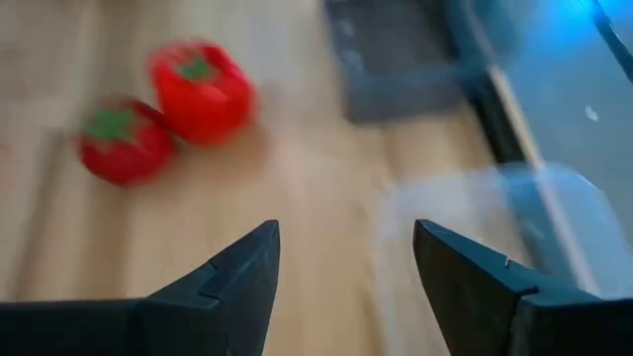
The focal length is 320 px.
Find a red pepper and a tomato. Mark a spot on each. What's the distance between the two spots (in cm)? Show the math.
Red pepper: pixel (203, 87), depth ≈ 22.8 cm
Tomato: pixel (126, 144), depth ≈ 22.8 cm
Difference in the image plane ≈ 6.9 cm
Depth difference = 22.8 - 22.8 = 0.0 cm
Straight-line distance = √(difference in the image plane² + depth difference²) = √(6.9² + 0.0²) = 6.9 cm
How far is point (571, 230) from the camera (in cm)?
26.3
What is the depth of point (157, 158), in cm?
24.5
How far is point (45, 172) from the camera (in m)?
0.28
